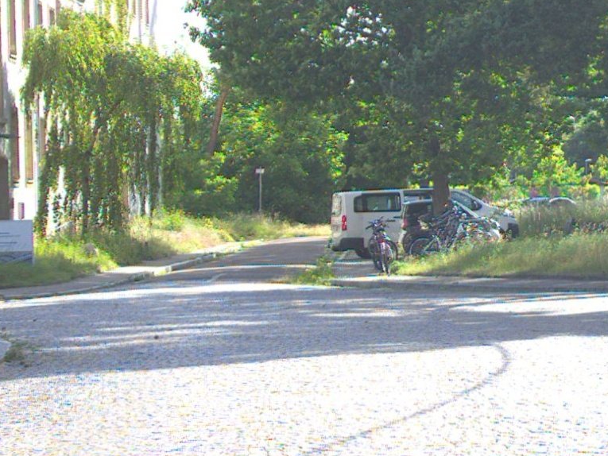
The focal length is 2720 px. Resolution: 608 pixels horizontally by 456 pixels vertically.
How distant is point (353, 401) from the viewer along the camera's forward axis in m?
20.3

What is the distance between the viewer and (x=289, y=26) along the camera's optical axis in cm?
6592

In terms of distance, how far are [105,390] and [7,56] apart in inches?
1960

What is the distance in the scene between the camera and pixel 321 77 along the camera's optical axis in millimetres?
64781

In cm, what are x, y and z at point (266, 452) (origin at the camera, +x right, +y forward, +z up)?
(-23, 1638, -134)

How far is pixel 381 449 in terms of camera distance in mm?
16481

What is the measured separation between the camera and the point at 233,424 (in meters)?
18.6

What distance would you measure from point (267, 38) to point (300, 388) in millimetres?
44720

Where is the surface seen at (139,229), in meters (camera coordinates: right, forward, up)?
(-4.60, 76.38, -0.06)

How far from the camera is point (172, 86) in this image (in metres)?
75.8

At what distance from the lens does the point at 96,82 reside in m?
75.6

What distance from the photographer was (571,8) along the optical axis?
49.0 meters

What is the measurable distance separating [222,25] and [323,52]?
265cm

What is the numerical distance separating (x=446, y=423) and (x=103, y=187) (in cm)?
5976

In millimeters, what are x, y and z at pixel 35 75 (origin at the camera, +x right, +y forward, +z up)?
(-7512, 76532, 4247)

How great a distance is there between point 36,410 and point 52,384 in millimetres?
2765

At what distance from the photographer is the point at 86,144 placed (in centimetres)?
7631
